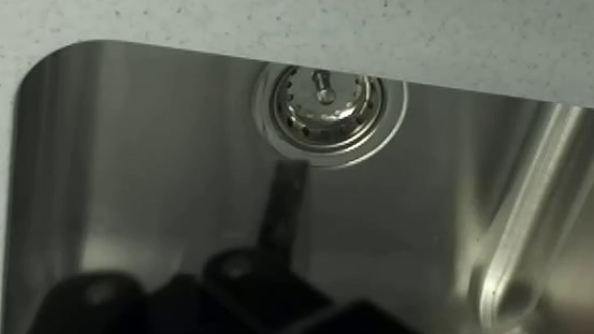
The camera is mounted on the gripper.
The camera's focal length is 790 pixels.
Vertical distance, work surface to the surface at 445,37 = 0.0 in
